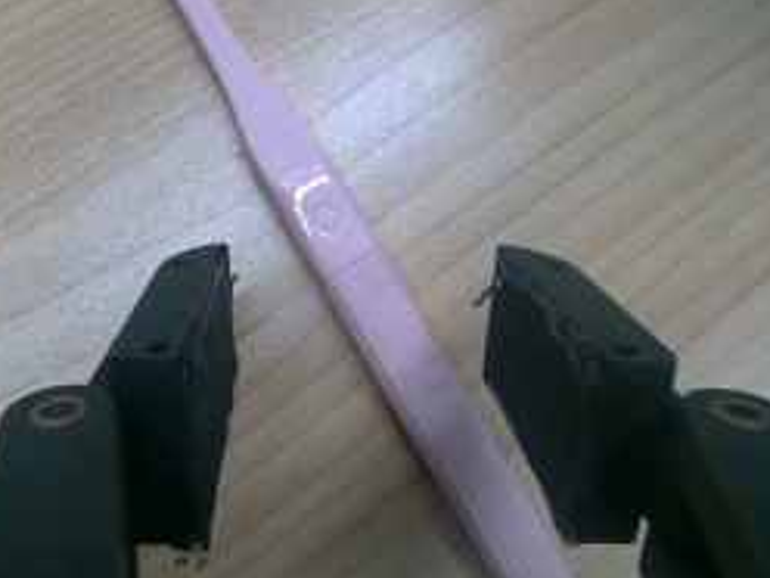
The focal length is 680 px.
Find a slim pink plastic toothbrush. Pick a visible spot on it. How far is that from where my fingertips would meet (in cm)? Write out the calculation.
Where the fingertips would meet: pixel (380, 323), depth ~ 11.2 cm
Slim pink plastic toothbrush: pixel (336, 240), depth ~ 12.4 cm
Forward = object depth - fingertip depth = 12.4 - 11.2 = 1.2 cm
Right of the fingertips ~ -0.7 cm
Down from the fingertips ~ -1.5 cm
Distance = sqrt(forward**2 + right**2 + down**2) = sqrt(1.2**2 + (-0.7)**2 + (-1.5)**2) = 2.0 cm
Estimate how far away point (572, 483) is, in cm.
8.0
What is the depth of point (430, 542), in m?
0.122
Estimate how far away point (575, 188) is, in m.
0.129
